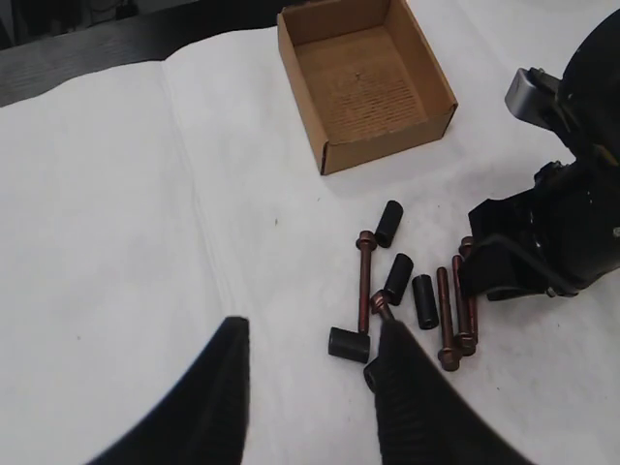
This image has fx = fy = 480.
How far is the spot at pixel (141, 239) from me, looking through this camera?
roughly 15 in
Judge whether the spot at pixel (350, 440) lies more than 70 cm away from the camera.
no
